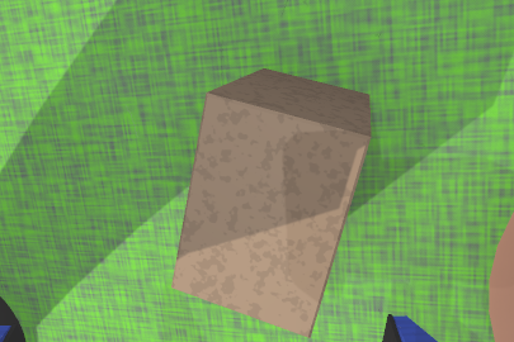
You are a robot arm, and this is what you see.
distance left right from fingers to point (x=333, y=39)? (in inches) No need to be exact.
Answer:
Estimate: 2 in to the right.
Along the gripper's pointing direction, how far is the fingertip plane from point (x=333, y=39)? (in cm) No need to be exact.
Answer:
Estimated 9 cm.
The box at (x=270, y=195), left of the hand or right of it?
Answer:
It's right for the box at (x=270, y=195).
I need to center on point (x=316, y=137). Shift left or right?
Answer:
right
